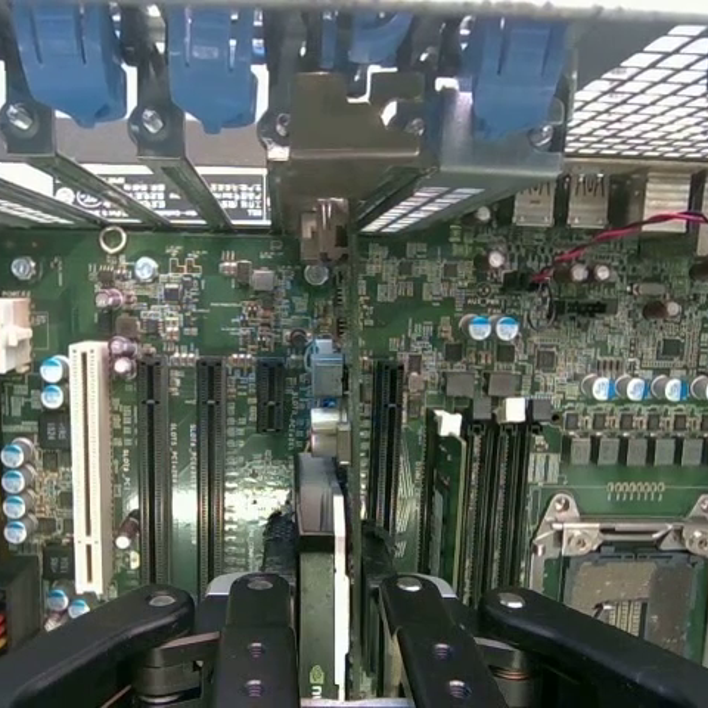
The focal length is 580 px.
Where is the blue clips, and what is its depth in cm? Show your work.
Location: (211, 58)
Edge pixels: (170, 71), (249, 69)
Size in pixels = √((249 − 170)² + (71 − 69)²) = 79 px
True size ≈ 1.1 cm
Depth = focal length × true size ÷ size in pixels = 580 × 1.1 ÷ 79 = 8.1 cm
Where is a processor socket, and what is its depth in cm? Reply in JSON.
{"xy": [630, 568], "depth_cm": 21.6}
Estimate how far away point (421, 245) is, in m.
0.201
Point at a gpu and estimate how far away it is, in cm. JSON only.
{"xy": [322, 530], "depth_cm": 13.2}
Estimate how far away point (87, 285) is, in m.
0.199
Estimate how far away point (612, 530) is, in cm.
21.3
